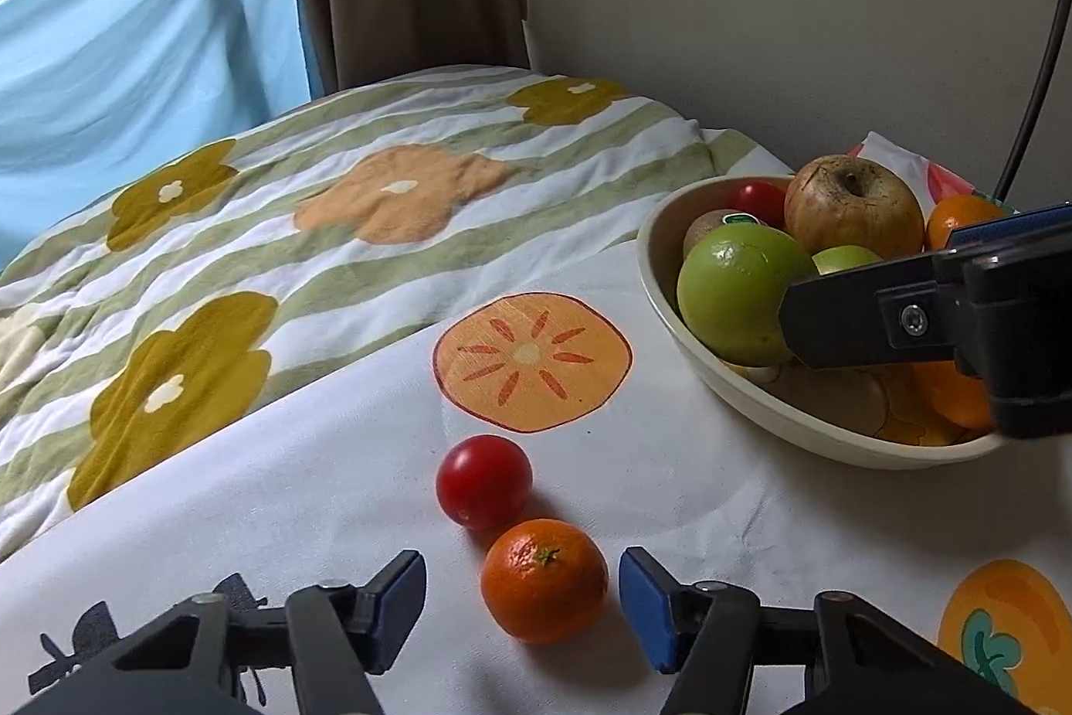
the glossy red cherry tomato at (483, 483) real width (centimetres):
3.0
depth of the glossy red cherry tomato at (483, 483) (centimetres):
18.2
